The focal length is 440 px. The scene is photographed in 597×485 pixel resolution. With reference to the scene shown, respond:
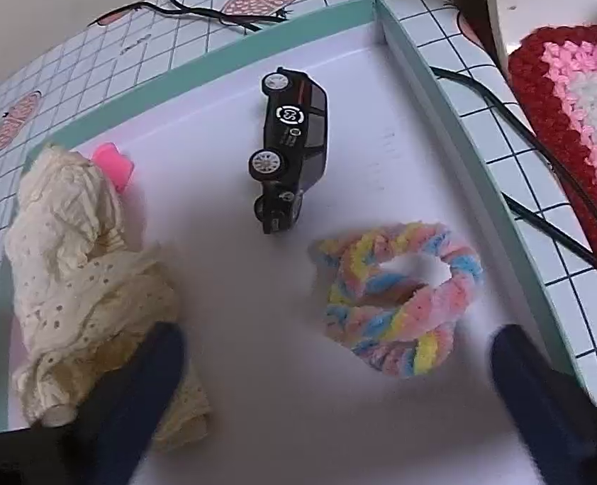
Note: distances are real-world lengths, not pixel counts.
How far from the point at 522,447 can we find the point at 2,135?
45.1 centimetres

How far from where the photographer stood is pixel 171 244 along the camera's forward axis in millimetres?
197

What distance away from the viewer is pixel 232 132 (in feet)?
0.714

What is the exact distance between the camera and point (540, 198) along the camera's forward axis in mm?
155

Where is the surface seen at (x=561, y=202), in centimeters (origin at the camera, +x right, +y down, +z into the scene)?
(10.5, -1.4, 15.1)

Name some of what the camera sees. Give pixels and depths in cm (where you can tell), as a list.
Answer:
- pastel scrunchie (397, 296)
- black toy car (291, 147): 16.1 cm

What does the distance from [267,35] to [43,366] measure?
7.23 inches

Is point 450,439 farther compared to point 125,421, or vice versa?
point 450,439

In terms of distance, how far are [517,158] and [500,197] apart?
5.5 cm

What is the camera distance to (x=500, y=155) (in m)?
0.169

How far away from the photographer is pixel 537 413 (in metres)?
0.076

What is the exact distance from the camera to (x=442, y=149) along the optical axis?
6.63 inches

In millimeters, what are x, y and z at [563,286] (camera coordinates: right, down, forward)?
(95, 18, 137)

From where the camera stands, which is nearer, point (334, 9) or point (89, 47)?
point (334, 9)

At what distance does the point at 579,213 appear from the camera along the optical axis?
0.149 meters

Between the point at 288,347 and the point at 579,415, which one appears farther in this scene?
the point at 288,347

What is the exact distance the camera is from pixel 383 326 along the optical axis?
4.77 inches

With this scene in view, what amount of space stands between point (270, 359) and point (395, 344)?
2.01 inches
